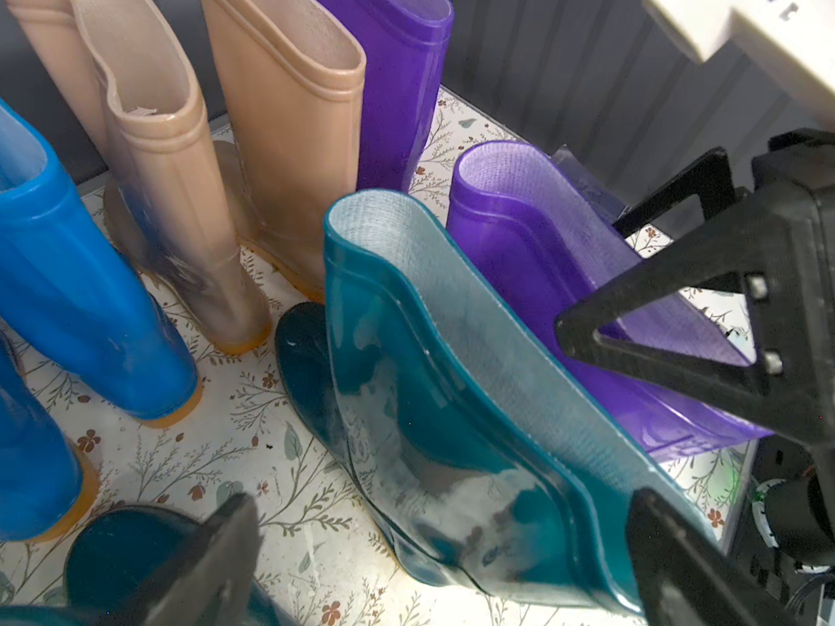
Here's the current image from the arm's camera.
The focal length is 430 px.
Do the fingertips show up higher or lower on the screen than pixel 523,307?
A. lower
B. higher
A
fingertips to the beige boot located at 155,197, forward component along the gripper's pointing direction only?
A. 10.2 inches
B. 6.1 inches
B
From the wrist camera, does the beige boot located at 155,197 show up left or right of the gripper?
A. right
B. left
B
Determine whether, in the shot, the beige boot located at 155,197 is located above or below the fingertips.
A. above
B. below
A
